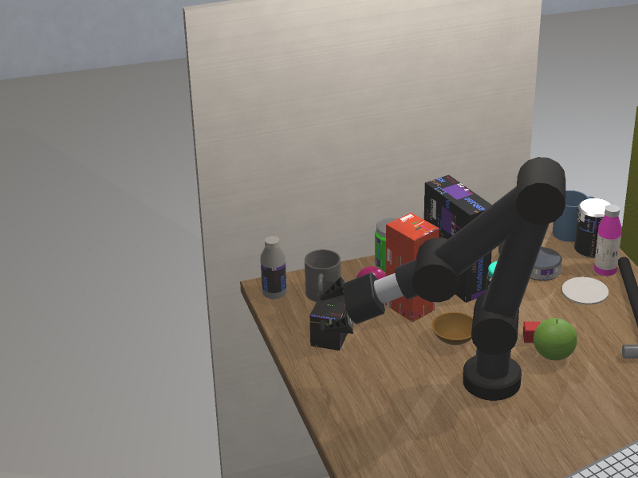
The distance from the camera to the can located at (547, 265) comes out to 2.73 m.
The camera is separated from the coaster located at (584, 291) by 2.71 m.
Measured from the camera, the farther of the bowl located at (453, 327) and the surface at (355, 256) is the surface at (355, 256).
